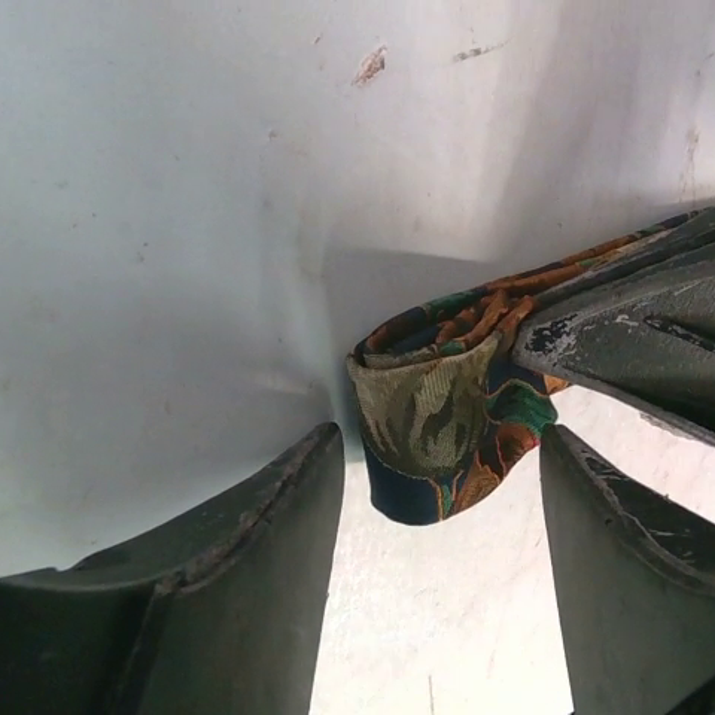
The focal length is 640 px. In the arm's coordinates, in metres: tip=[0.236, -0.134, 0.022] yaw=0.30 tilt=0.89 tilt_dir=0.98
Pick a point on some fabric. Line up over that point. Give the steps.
Fabric: pixel (458, 410)
Spot straight below the gripper: (432, 434)
Error right in the image ≈ 0.000 m
Error up in the image ≈ 0.009 m
Image right, in the arm's axes = (cos(yaw), sin(yaw)) = (cos(0.30), sin(0.30)) = (0.955, 0.296)
Image up, in the arm's axes = (-sin(yaw), cos(yaw)) = (-0.296, 0.955)
Move = error right × image right + error up × image up = 0.000 × (0.955, 0.296) + 0.009 × (-0.296, 0.955) = (-0.003, 0.009) m
New position = tip + move = (0.236, -0.134) + (-0.003, 0.009) = (0.233, -0.125) m
Distance to move = √((-0.003)² + 0.009²) = 0.009 m
Lined up before the move (within 0.02 m)? 0.009 < 0.02, so yes
